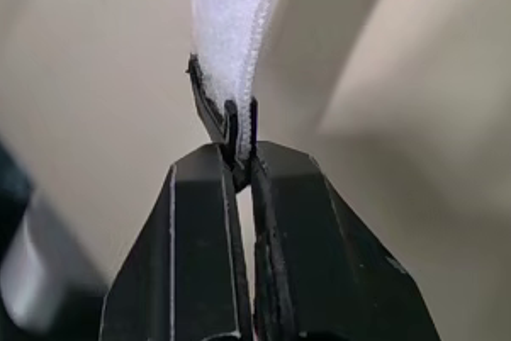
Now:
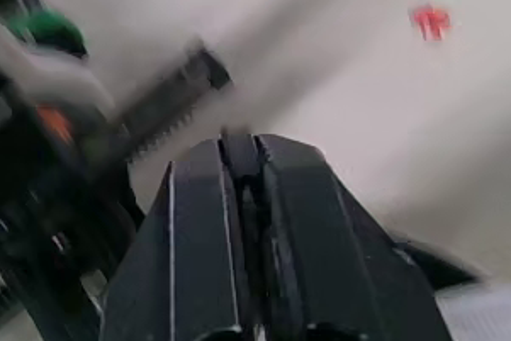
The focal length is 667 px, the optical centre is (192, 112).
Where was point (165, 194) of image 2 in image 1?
on the gripper
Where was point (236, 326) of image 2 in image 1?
on the gripper
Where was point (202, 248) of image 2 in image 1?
on the gripper
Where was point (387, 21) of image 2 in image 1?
out of view
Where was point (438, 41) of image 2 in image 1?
out of view
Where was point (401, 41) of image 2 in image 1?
out of view
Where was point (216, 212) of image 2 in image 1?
on the gripper
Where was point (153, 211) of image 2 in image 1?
on the gripper
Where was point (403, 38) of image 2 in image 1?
out of view
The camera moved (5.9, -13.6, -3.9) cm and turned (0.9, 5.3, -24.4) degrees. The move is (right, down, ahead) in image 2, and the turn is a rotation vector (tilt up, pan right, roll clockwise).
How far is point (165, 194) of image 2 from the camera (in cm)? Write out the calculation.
In image 1: it moves with the camera, so can't triangulate
Depth by eye ≈ 8.1 cm
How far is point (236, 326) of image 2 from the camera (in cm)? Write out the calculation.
In image 1: it moves with the camera, so can't triangulate
Depth by eye ≈ 6.3 cm
